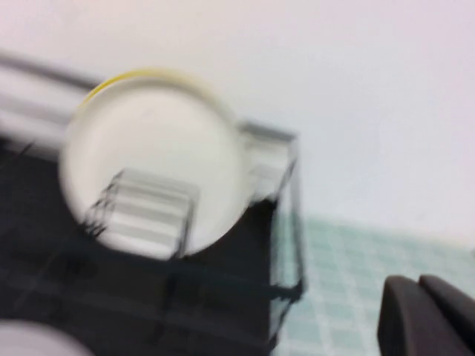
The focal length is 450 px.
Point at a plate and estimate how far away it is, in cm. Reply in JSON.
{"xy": [152, 122], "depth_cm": 43.7}
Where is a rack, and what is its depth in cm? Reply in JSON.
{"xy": [220, 274], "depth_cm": 30.4}
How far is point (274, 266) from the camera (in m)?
0.515
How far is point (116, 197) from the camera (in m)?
0.464
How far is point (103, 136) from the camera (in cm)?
44.5
